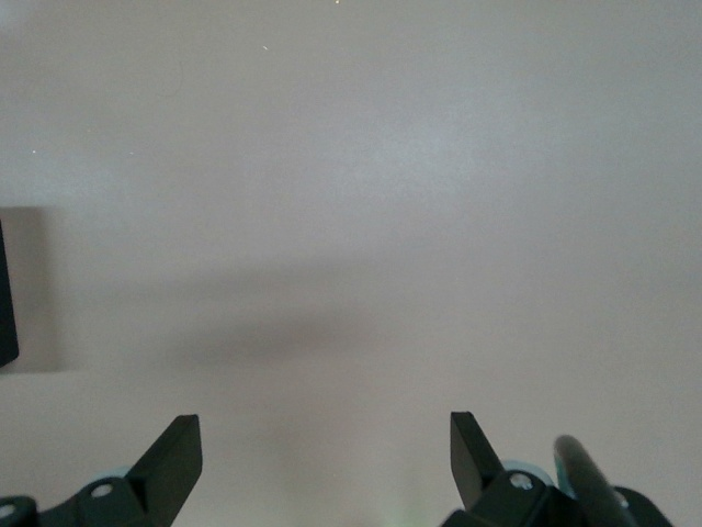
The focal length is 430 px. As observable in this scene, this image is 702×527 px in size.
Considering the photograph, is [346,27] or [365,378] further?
[365,378]

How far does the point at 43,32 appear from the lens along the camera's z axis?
577 millimetres

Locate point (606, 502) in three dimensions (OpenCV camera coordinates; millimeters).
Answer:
(58, 54, 96)

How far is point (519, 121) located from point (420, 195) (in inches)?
6.67

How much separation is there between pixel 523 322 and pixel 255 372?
408mm

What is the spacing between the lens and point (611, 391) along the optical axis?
63.8 cm

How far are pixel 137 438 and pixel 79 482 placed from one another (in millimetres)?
124

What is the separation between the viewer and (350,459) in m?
0.66

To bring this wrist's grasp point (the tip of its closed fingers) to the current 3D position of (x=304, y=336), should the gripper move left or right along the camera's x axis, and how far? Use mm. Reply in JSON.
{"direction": "left", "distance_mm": 63}

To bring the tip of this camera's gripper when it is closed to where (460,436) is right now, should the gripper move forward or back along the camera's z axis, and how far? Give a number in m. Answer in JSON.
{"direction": "back", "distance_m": 0.025}

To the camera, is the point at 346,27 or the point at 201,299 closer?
the point at 346,27

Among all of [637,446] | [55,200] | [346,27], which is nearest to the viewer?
[346,27]

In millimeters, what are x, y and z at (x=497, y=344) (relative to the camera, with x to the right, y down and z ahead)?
(214, 117, 630)

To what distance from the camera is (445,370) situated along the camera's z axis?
2.089 feet

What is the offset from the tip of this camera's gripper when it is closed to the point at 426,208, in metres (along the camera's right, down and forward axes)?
(0.113, -0.141, 0.440)

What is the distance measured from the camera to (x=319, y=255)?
2.018ft

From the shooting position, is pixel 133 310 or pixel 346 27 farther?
pixel 133 310

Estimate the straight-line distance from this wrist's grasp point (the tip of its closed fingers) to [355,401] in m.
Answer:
0.50

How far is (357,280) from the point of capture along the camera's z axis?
619 millimetres

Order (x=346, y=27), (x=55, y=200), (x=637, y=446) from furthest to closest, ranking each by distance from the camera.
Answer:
(x=637, y=446), (x=55, y=200), (x=346, y=27)

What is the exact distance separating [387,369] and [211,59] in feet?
1.66

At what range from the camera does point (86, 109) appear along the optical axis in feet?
1.94

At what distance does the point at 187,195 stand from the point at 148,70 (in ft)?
0.58

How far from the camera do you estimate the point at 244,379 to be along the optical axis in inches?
25.30

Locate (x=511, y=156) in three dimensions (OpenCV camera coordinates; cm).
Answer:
(22.1, -15.2, 59.2)

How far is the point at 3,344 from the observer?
2.025ft

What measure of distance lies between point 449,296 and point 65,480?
26.35 inches
